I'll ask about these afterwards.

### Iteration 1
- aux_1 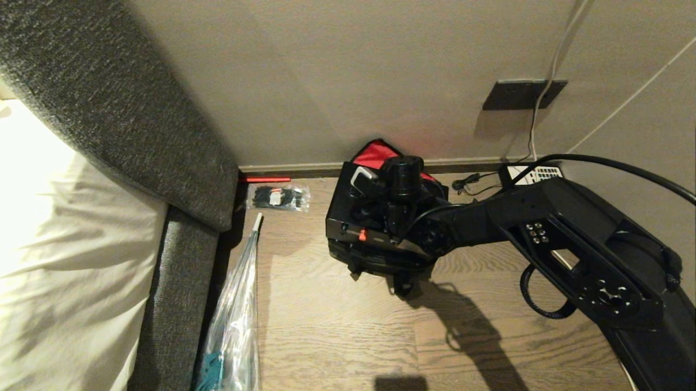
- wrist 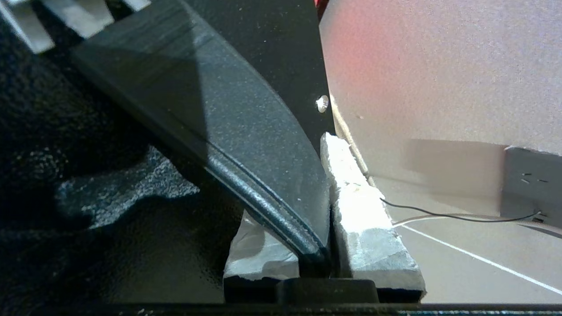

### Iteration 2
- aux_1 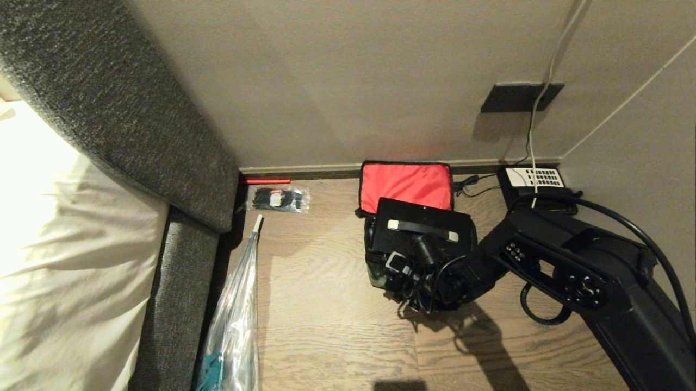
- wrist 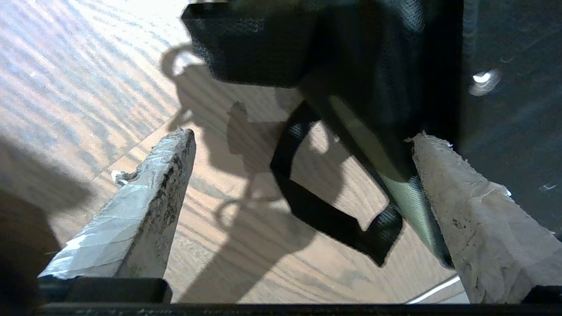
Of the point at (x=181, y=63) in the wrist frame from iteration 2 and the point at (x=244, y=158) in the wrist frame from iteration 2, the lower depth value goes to the point at (x=181, y=63) in the wrist frame from iteration 2.
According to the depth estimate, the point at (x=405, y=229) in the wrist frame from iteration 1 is 707 mm from the camera.
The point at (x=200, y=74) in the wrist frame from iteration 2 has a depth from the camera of 237 mm.
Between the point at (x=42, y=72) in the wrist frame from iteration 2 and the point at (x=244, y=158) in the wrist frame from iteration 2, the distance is 179 mm.
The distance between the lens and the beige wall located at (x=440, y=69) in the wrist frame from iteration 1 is 300 mm.
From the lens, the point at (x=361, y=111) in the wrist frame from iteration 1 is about 442 mm away.
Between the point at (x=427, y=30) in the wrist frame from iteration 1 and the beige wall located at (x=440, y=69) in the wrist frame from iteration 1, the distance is 48 mm.
